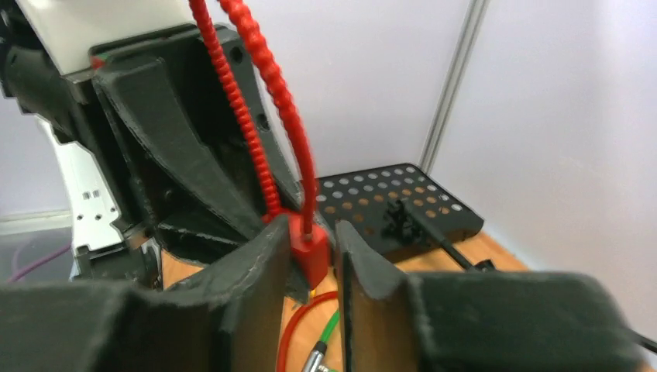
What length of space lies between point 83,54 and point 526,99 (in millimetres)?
798

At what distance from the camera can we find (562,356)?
1.16 inches

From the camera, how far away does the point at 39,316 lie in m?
0.032

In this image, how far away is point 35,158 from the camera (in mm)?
594

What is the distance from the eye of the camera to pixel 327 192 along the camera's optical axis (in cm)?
76.4

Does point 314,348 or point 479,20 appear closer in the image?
point 314,348

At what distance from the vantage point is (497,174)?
0.786m

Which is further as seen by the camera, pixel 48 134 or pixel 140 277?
pixel 48 134

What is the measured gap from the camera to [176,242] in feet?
0.549

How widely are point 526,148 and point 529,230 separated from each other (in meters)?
0.181

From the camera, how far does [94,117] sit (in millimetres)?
129

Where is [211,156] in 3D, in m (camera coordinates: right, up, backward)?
(-0.047, 0.011, -0.138)

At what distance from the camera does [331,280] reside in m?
0.601

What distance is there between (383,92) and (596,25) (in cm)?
41.4

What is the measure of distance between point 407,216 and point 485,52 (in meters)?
0.448

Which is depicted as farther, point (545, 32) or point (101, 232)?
point (545, 32)

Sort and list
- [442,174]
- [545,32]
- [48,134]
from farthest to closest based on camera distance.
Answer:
[442,174], [545,32], [48,134]

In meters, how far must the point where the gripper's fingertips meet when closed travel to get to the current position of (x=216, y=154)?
0.063

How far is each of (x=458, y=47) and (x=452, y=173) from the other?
0.324 meters

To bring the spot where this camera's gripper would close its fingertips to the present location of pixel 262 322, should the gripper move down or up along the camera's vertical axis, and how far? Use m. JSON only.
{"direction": "down", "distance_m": 0.024}

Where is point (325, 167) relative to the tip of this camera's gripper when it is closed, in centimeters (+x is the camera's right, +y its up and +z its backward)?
(0.8, 6.2, -71.0)

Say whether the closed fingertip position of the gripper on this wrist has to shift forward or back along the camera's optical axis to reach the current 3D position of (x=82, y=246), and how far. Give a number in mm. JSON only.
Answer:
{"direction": "forward", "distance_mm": 230}

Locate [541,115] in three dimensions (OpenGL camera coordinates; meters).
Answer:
(0.449, 0.143, -0.681)

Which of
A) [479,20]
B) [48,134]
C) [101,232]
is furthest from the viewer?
[479,20]

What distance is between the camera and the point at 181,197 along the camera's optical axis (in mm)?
157

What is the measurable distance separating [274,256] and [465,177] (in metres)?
0.854

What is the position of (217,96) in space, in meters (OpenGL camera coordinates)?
(-0.051, 0.042, -0.158)
